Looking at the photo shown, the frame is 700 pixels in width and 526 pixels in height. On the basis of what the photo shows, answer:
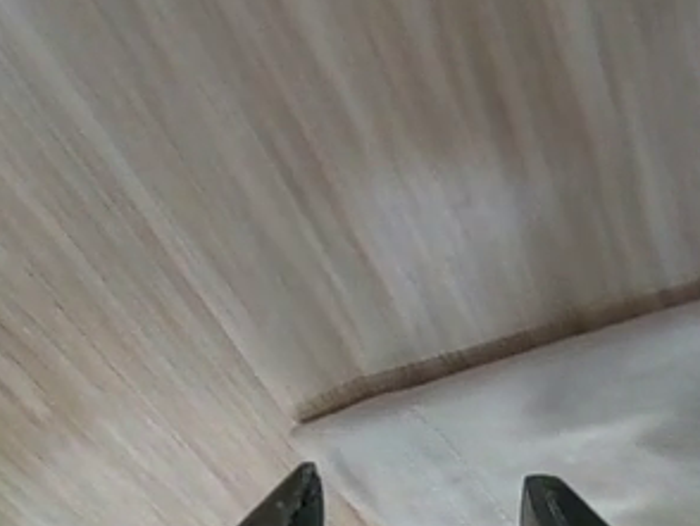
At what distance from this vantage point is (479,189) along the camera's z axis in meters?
0.129

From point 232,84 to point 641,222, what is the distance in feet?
0.190

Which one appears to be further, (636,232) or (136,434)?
(136,434)

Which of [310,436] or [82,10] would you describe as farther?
[310,436]

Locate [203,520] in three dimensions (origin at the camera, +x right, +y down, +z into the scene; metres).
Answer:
(-0.029, 0.051, 0.185)

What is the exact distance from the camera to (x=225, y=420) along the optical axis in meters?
0.165

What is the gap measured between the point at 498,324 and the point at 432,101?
3.9 cm

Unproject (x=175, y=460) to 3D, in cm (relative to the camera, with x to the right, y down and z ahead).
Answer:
(-3.2, 3.7, 17.4)

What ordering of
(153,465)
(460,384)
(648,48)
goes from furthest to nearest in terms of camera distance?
(153,465)
(460,384)
(648,48)

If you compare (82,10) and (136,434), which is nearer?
(82,10)

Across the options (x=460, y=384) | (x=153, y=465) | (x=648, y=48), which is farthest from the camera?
(x=153, y=465)

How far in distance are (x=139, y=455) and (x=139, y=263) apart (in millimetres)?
47

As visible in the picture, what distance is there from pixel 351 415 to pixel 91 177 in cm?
5.7

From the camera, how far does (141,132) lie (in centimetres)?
13.0

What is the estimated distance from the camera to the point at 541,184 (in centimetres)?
12.7

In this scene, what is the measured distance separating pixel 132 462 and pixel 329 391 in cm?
4.4

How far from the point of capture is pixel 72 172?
0.443 feet

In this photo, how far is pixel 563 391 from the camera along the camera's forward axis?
14.8 cm

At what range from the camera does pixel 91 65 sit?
124 mm

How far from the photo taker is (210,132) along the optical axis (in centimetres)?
12.9

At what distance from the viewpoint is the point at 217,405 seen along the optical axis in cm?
16.3

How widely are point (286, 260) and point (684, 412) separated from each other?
7.0cm

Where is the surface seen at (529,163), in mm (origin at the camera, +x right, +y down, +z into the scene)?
(24, -13, 125)
